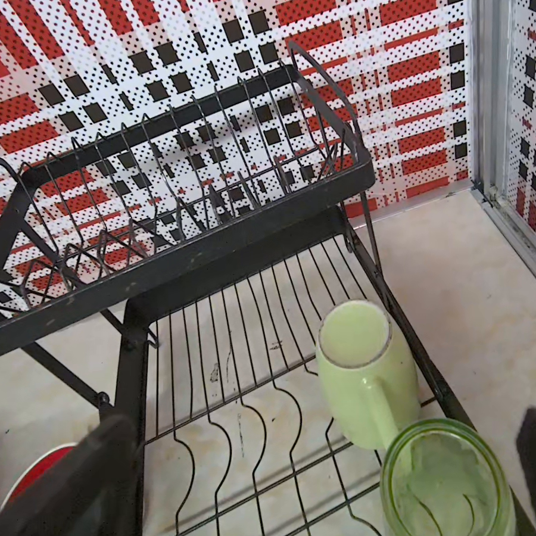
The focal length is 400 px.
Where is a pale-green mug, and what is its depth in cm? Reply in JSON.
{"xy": [365, 365], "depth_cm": 28.5}
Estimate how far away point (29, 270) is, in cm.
59.8
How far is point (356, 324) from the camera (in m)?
0.307
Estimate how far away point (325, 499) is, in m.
0.342
